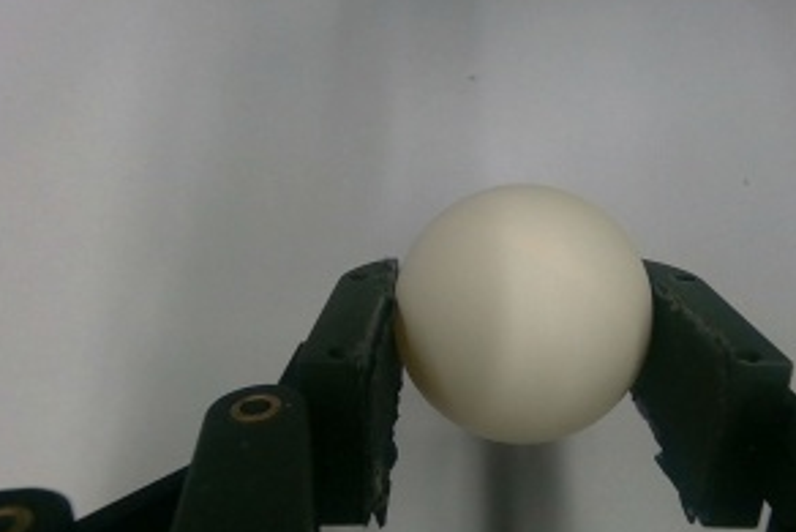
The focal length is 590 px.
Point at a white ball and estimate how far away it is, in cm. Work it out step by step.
Pixel: (522, 290)
Opposite edges: (524, 186), (524, 443)
Apparent size = 443 − 186 = 257 px
Physical size ≈ 3.8 cm
Distance = focal length × physical size ÷ apparent size = 590 × 3.8 ÷ 257 = 8.7 cm
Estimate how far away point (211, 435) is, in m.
0.062
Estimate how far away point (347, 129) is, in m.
0.161
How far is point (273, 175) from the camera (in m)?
0.158
